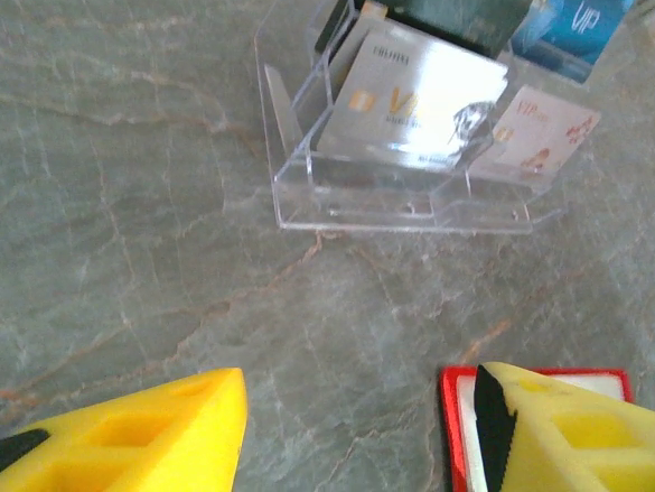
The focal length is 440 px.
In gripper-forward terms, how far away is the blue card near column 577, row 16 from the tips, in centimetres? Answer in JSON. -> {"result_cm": 19.2}
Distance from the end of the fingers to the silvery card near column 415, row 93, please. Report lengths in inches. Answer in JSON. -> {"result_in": 5.3}
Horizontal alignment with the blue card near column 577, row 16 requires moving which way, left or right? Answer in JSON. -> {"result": "right"}
